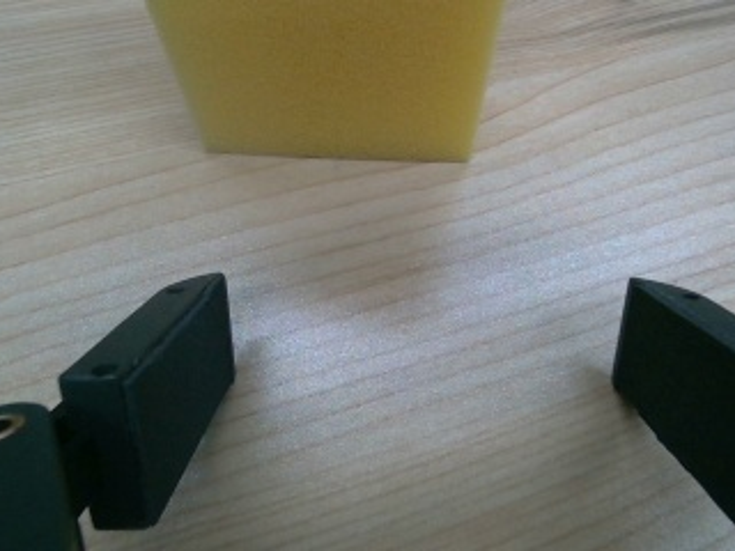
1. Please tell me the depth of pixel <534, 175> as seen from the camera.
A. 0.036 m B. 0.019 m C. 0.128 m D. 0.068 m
C.
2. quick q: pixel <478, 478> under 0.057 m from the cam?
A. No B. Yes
A.
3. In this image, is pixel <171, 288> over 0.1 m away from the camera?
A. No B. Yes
A.
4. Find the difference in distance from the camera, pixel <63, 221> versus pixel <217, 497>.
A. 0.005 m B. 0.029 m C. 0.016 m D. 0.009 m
B.
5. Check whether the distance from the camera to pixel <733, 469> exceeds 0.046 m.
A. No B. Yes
B.
